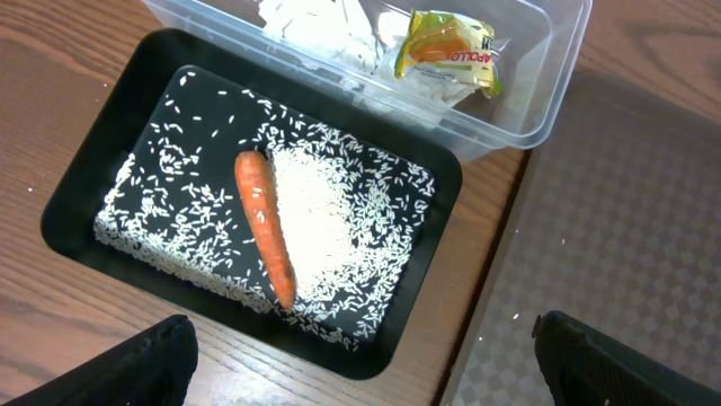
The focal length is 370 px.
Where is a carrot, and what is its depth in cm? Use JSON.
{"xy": [254, 176], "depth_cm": 28.5}
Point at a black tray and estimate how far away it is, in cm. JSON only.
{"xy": [171, 50], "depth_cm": 29.8}
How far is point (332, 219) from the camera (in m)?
0.312
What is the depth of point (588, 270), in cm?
32.5
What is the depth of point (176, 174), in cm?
30.7
